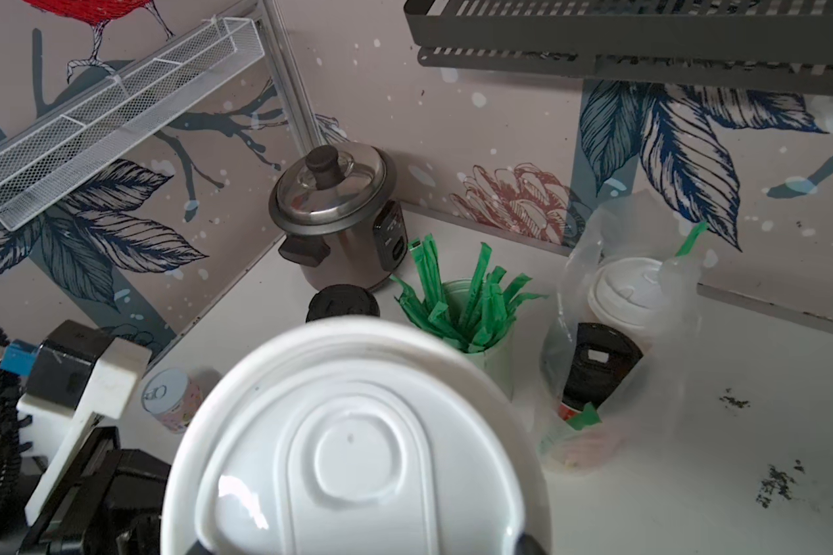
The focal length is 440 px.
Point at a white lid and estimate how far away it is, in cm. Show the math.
Pixel: (356, 477)
Endpoints: (163, 511), (546, 511)
Span in the image = 546 − 163 = 383 px
True span ≈ 8.0 cm
Depth = focal length × true span ÷ span in the image = 440 × 8.0 ÷ 383 = 9.2 cm
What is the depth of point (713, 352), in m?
0.563
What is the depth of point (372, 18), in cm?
70.2
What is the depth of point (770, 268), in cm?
58.5
